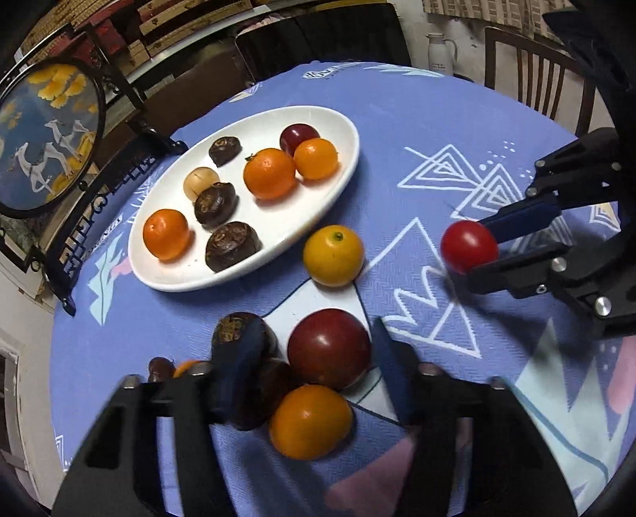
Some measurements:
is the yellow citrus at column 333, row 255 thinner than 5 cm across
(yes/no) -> yes
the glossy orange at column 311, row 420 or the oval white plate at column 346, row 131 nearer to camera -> the glossy orange
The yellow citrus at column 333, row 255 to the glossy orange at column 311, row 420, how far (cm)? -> 8.2 cm
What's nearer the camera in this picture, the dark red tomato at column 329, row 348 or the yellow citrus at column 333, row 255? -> the dark red tomato
